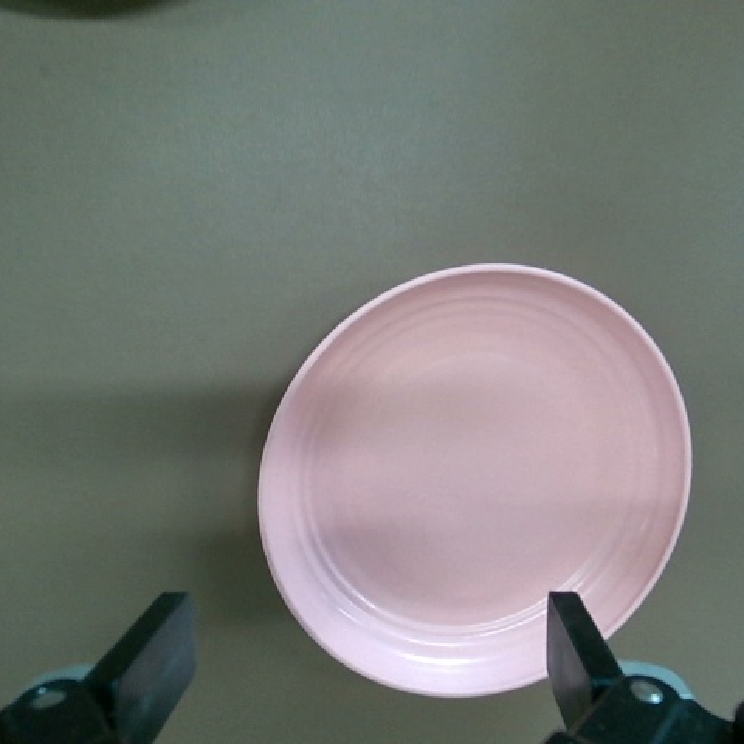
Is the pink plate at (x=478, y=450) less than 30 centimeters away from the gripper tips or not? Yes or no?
yes
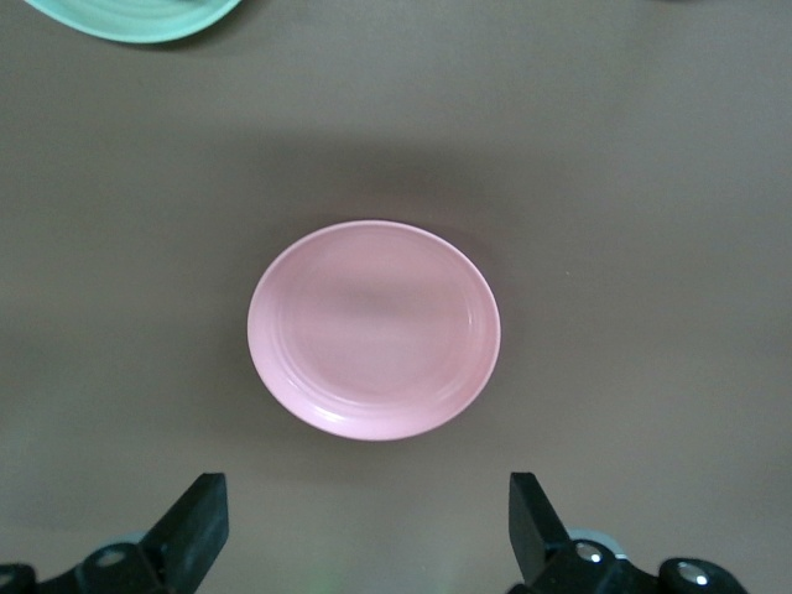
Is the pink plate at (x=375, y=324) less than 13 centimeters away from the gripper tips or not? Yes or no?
no
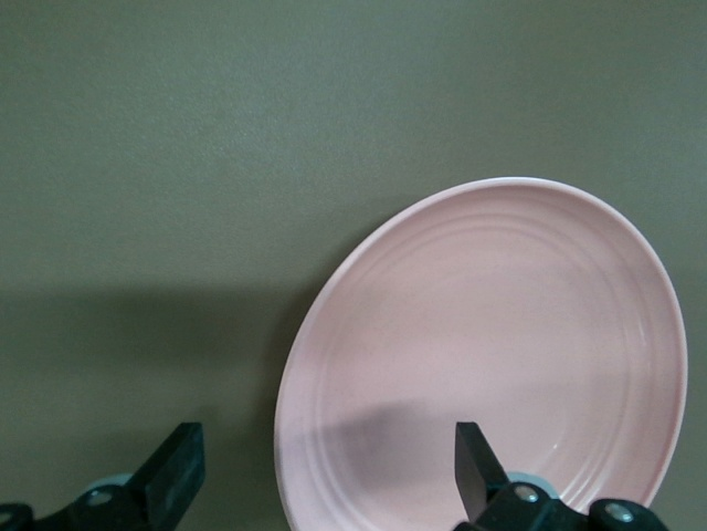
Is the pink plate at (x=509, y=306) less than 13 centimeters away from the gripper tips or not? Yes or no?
yes
